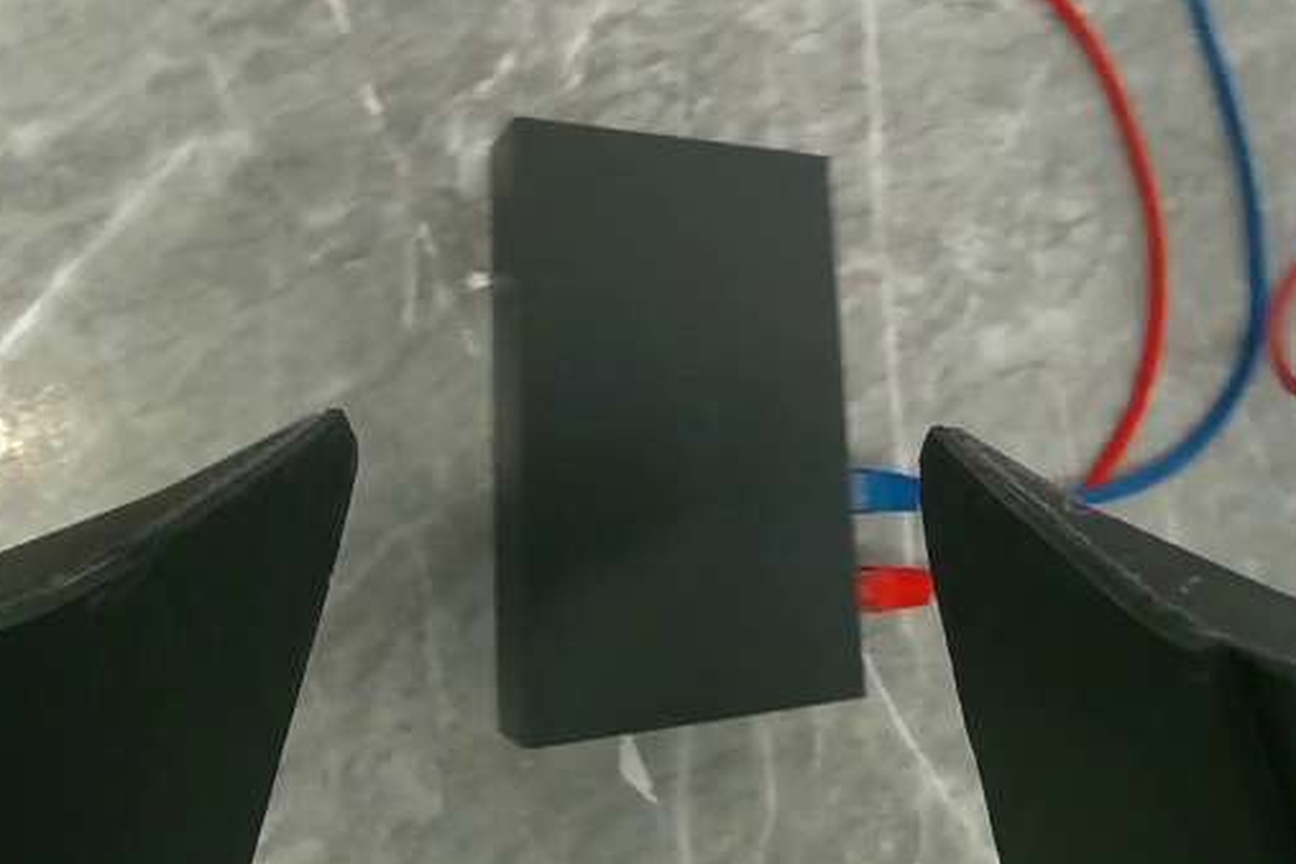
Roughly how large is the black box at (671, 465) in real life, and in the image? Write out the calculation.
True size ≈ 15.6 cm
Endpoints: (659, 136), (682, 723)
Apparent size = √((682 - 659)² + (723 - 136)²) = 587 px
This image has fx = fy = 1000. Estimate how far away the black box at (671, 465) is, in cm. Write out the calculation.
Depth = focal length × true size / apparent size = 1000 × 15.6 / 587 = 26.6 cm
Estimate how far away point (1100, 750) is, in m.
0.086
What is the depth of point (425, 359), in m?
0.267
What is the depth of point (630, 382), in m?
0.263
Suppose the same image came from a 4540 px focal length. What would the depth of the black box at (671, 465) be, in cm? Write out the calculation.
Depth = focal length × true size / apparent size = 4540 × 15.6 / 587 = 120.7 cm
